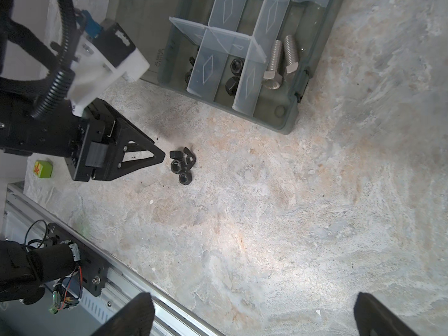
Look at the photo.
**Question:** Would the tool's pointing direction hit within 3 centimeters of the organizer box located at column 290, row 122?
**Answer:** Nope.

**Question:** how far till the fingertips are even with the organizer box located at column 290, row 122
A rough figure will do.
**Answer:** 7 inches.

